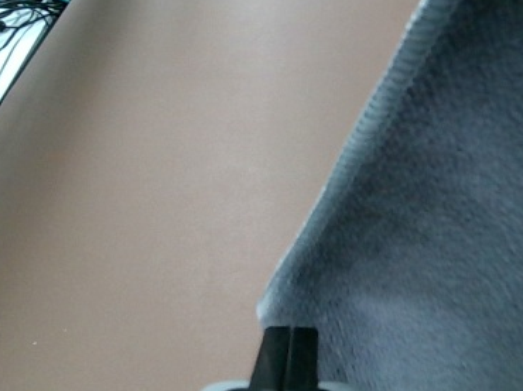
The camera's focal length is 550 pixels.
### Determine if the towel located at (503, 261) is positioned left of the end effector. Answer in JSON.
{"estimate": false}

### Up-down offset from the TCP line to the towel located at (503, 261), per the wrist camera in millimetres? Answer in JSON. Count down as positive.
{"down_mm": -30}

